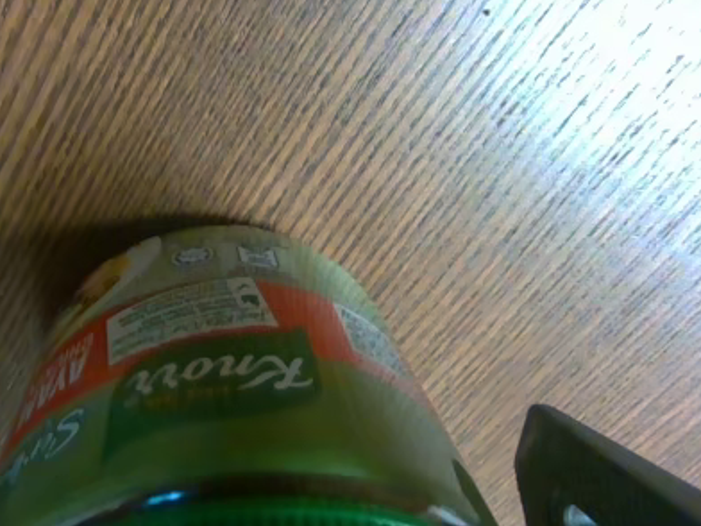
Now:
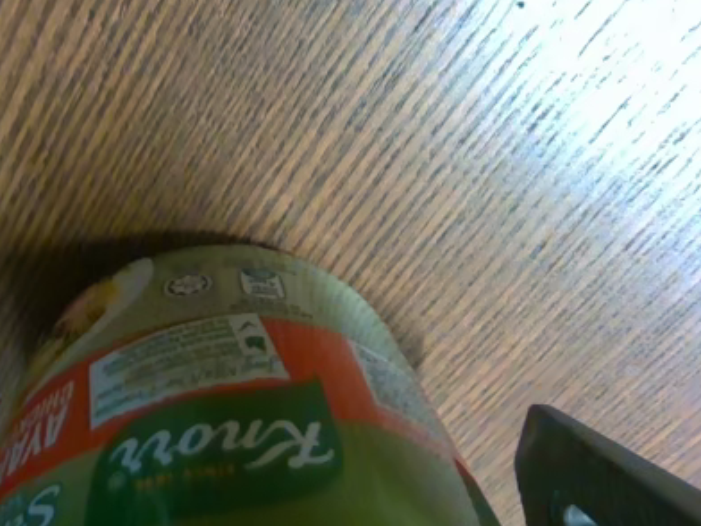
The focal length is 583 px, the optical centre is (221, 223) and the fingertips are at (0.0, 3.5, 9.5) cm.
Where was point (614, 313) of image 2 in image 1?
[583, 295]
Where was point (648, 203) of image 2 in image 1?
[609, 191]
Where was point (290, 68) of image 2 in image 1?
[283, 69]
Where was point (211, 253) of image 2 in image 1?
[214, 231]
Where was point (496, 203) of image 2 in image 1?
[470, 190]
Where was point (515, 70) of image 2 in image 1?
[484, 70]
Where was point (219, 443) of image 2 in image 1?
[217, 371]
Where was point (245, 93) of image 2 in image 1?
[243, 91]
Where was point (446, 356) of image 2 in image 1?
[429, 334]
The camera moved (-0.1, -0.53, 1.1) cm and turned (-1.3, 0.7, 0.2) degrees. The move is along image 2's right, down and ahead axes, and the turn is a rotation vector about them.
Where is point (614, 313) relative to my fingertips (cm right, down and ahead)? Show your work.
Match in image 1: (583, 295)
Lens distortion: small
Corrected for the turn = (583, 295) rotated by (1.3, -0.7, -0.2) degrees = (573, 280)
Parallax in x = 573 − 614 = -41 px
Pixels from centre = 573 − 221 = 352 px
Depth = (focal length × move right − pixels from centre × move ahead) ÷ parallax = (583 × (-0.1) − 352 × 1.1) ÷ (-41) = (-58.3 − 387.2) ÷ (-41) = -445.5 ÷ (-41) = 10.9 cm
Right of the camera = (x − centre x) × depth ÷ focal length = (614 − 221) × 10.9 ÷ 583 = 7.3 cm
Down from the camera = (y − centre y) × depth ÷ focal length = (313 − 223) × 10.9 ÷ 583 = 1.7 cm
From the fingertips = (right, down, depth) − fingertips = (7.3, 1.7, 10.9) − (0.0, 3.5, 9.5) = (7.3, -1.8, 1.4) cm
Between the fingers? no
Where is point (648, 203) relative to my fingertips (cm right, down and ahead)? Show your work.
Match in image 1: (609, 191)
Lens distortion: small
Corrected for the turn = (609, 191) rotated by (1.3, -0.7, -0.2) degrees = (599, 177)
Parallax in x = 599 − 648 = -49 px
Pixels from centre = 599 − 221 = 378 px
Depth = (focal length × move right − pixels from centre × move ahead) ÷ parallax = (583 × (-0.1) − 378 × 1.1) ÷ (-49) = (-58.3 − 415.8) ÷ (-49) = -474.1 ÷ (-49) = 9.7 cm
Right of the camera = (x − centre x) × depth ÷ focal length = (648 − 221) × 9.7 ÷ 583 = 7.1 cm
Down from the camera = (y − centre y) × depth ÷ focal length = (203 − 223) × 9.7 ÷ 583 = -0.3 cm
From the fingertips = (right, down, depth) − fingertips = (7.1, -0.3, 9.7) − (0.0, 3.5, 9.5) = (7.1, -3.8, 0.2) cm
Between the fingers? no
